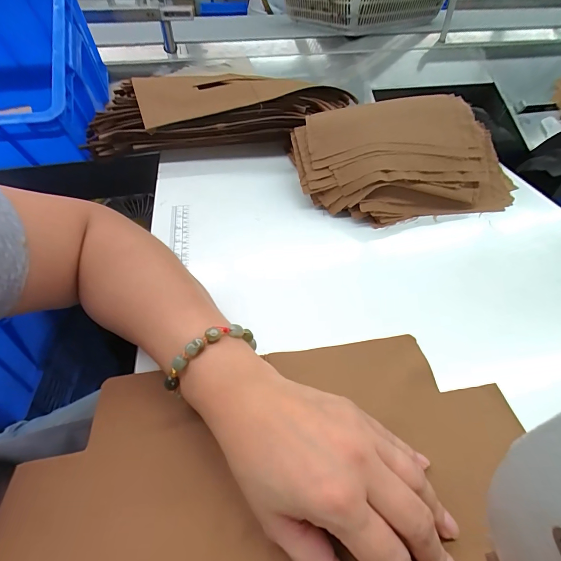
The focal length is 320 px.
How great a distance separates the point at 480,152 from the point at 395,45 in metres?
0.642

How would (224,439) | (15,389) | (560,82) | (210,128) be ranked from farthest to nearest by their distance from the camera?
(560,82)
(15,389)
(210,128)
(224,439)

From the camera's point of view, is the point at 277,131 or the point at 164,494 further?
the point at 277,131

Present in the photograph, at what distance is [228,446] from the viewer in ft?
0.636

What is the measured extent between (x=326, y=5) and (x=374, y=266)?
80.0cm

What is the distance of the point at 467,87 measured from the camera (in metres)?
0.832

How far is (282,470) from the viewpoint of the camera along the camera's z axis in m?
0.173

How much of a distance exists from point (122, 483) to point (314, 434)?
0.137 m

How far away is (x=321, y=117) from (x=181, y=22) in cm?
51.1

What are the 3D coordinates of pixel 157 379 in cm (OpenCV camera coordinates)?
(-10.1, 8.2, 26.3)

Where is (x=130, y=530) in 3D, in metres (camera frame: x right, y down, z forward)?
(-0.092, 0.153, 0.196)

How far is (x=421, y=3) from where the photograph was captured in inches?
33.96

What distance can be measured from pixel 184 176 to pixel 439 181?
0.355 metres

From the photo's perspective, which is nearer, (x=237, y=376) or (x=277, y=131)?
(x=237, y=376)

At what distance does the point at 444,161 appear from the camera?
405 millimetres

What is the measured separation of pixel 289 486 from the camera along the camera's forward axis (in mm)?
168

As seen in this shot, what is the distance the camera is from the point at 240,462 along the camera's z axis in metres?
0.188

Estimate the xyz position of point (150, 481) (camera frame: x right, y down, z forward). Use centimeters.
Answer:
(-8.7, 13.4, 21.4)

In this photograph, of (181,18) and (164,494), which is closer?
(164,494)

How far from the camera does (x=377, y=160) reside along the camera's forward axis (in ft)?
1.289

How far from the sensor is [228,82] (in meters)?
0.518

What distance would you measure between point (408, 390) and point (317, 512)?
13.0 centimetres

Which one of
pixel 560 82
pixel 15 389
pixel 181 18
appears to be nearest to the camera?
pixel 15 389
